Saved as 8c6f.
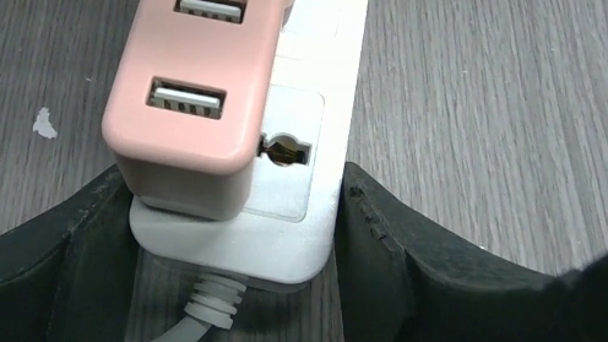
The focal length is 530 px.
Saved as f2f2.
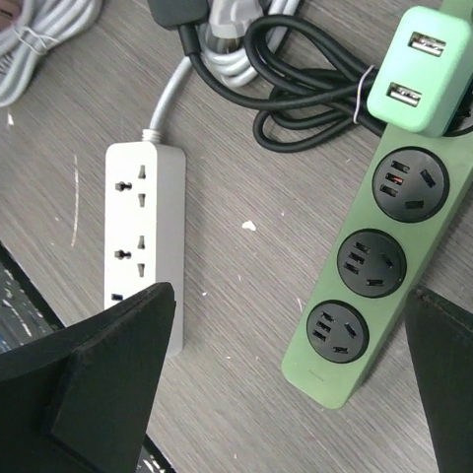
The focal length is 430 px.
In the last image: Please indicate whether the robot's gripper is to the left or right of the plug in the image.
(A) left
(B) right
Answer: A
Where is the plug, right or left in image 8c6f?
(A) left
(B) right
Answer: A
